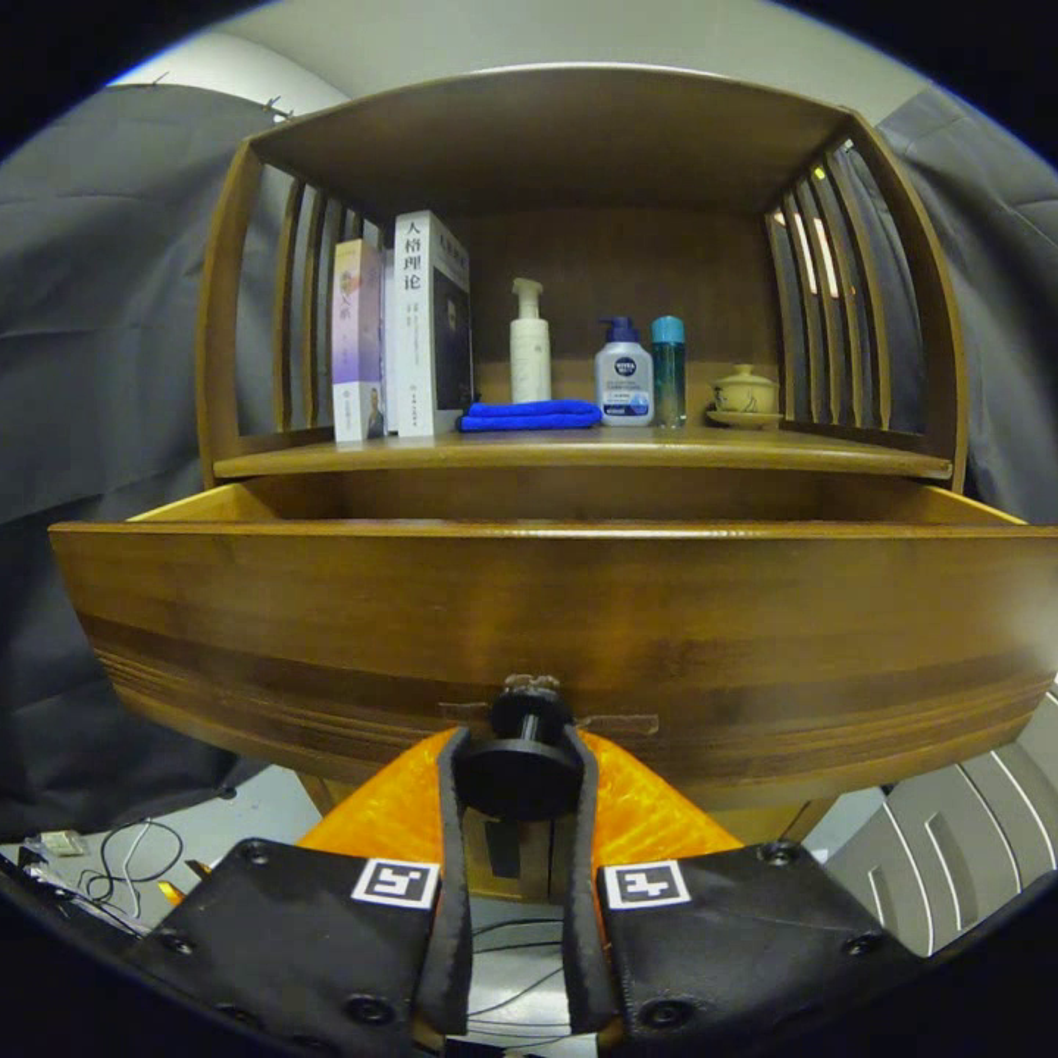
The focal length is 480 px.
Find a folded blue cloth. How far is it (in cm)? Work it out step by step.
Pixel: (528, 420)
Opposite edges: (458, 419), (602, 413)
Apparent size = √((602 - 458)² + (419 - 413)²) = 144 px
Real size ≈ 13.7 cm
Distance = focal length · real size / apparent size = 480 · 13.7 / 144 = 45.7 cm
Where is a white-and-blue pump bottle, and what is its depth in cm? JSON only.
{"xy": [625, 373], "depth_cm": 46.0}
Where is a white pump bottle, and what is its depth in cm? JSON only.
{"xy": [528, 347], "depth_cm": 47.1}
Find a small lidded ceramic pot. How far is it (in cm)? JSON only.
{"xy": [745, 396], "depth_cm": 45.8}
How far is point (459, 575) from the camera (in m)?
0.152
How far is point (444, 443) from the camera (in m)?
0.327
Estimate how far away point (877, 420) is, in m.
0.314
